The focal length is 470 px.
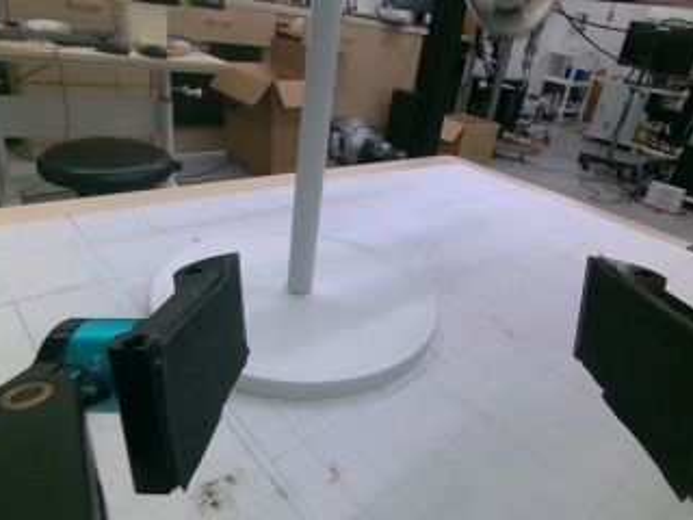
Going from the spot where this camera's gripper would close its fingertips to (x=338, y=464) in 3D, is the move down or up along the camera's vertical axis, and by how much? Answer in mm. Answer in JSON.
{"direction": "down", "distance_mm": 95}

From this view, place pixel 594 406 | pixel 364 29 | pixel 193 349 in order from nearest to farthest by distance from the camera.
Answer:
pixel 193 349, pixel 594 406, pixel 364 29

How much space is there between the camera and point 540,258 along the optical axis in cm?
48.8

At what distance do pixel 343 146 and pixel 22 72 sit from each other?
4.919 ft

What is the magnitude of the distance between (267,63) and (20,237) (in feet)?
8.465

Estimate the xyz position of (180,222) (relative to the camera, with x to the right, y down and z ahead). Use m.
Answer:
(-0.160, -0.037, 0.461)

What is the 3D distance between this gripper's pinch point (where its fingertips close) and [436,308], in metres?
0.272

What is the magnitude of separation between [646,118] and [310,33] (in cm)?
420.9

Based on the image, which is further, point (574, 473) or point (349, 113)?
point (349, 113)

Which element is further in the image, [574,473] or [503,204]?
[503,204]

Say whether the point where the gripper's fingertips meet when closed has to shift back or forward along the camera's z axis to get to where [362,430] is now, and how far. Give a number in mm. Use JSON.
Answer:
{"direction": "forward", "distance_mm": 144}

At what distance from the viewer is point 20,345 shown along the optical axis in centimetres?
28.6

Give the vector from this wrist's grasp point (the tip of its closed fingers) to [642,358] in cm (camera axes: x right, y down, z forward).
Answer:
(3.8, 1.0, -3.3)

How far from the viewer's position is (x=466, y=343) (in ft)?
1.113

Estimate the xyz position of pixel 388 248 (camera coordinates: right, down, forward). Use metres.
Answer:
(0.042, -0.012, 0.467)

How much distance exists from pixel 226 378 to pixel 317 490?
0.520 ft

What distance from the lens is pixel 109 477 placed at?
0.711ft

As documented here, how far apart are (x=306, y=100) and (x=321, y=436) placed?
198 millimetres

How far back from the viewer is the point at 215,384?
3.35 inches

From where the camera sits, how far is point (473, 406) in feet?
0.929

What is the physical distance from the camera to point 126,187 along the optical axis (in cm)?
117.7

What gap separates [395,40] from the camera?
3.302 meters

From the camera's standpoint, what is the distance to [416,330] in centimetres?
32.8

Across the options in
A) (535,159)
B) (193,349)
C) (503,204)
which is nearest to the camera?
(193,349)

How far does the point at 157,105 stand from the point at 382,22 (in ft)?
6.245

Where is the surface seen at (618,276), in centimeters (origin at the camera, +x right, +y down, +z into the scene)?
(5.3, 0.3, 8.9)

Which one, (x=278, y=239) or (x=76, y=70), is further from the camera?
(x=76, y=70)
